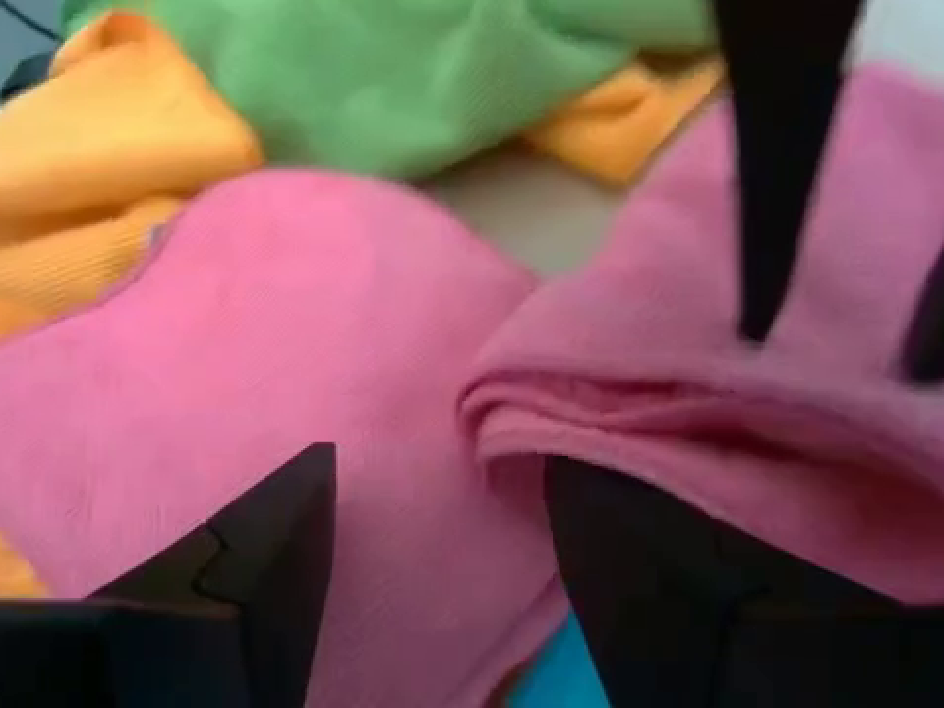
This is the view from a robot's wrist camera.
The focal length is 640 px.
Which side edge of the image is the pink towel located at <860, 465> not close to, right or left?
Left
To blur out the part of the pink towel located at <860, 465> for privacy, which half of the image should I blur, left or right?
Right
